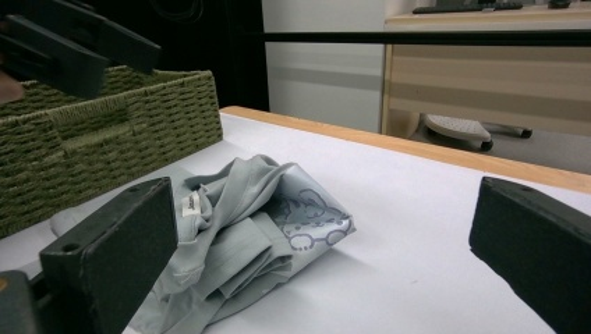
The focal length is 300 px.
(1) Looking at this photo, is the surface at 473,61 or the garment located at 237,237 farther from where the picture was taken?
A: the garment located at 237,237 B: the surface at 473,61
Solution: B
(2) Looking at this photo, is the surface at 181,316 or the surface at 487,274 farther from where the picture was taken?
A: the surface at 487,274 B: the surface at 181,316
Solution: A
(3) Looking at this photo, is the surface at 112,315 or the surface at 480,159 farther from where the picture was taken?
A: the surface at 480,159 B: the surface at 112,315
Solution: A
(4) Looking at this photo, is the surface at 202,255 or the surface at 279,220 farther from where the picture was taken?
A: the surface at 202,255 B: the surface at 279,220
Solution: B
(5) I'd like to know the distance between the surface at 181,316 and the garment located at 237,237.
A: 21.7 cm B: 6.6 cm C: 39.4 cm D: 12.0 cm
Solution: B
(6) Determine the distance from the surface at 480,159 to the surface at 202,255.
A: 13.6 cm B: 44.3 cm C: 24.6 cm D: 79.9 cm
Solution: B
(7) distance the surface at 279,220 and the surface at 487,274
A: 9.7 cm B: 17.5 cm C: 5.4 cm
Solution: B
